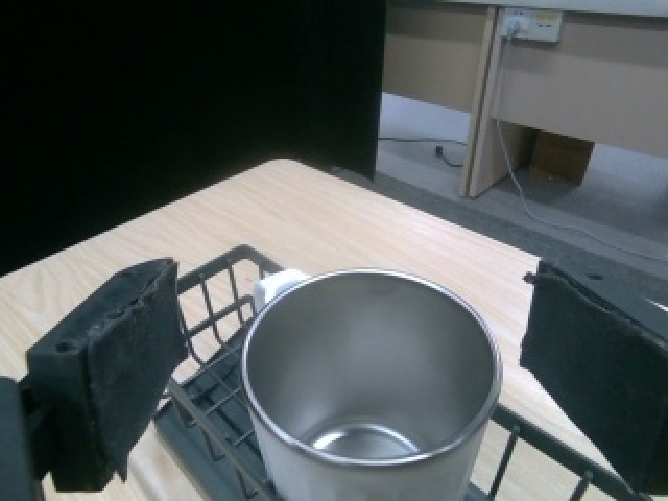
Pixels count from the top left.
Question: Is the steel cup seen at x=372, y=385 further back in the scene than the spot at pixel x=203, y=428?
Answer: Yes.

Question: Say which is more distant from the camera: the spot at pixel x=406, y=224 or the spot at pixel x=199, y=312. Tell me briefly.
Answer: That would be the spot at pixel x=406, y=224.

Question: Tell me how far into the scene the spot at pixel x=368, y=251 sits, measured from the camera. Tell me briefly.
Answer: That's 45.7 cm.

